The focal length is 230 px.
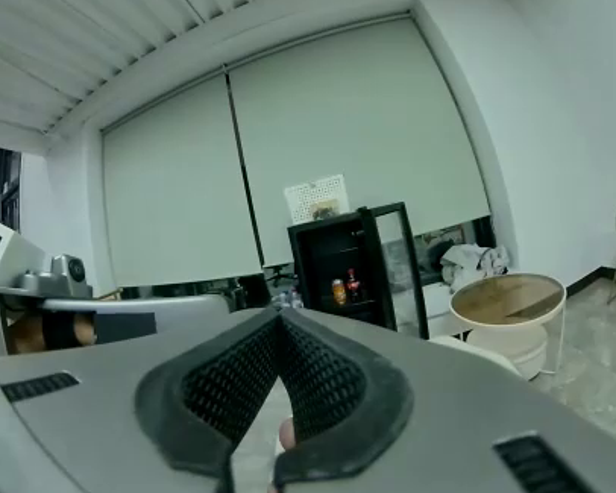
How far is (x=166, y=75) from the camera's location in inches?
56.59

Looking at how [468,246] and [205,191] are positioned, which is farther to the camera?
[205,191]

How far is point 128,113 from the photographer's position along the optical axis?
170.9 cm

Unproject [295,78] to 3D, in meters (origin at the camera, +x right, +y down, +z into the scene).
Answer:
(-0.076, -1.324, 1.498)

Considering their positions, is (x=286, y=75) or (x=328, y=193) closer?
(x=328, y=193)

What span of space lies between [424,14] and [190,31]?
2004mm

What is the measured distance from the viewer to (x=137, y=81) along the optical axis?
138.1cm

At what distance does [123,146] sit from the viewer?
1796 millimetres

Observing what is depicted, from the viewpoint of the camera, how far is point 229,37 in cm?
126.4

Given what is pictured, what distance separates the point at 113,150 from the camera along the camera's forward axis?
182.6 cm

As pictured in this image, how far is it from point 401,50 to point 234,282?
2334mm

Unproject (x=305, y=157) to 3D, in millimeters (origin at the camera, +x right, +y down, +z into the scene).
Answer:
(-9, -648, 1581)

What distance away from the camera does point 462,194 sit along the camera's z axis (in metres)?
1.470

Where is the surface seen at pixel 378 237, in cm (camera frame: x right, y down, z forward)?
(30.5, -3.3, 99.0)

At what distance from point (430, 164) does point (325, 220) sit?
39.13 inches

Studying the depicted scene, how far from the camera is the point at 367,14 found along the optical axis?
126.8cm

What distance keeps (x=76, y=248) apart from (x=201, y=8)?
2.726 m

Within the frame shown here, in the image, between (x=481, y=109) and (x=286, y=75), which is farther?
(x=286, y=75)

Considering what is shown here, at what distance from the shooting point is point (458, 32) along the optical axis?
3.589ft

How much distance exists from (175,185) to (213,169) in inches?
16.20

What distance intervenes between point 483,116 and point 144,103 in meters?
2.975
